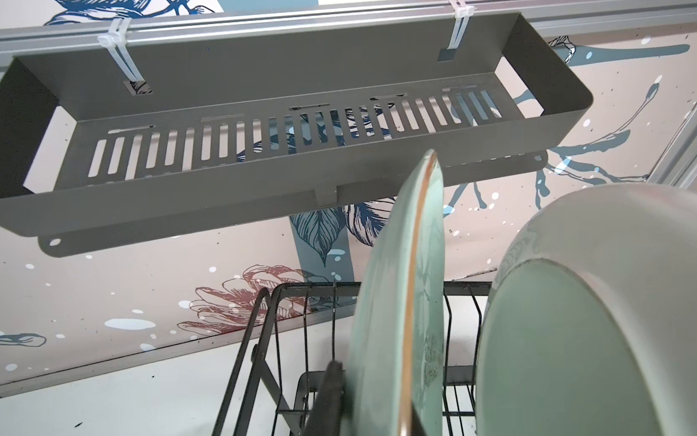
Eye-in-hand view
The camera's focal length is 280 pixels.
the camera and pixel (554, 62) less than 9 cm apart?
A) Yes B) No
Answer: B
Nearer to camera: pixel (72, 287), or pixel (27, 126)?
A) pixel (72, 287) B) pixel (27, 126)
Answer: B
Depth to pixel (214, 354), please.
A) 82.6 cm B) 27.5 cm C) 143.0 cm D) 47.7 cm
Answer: D
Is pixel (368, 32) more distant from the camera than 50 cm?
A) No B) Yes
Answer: A
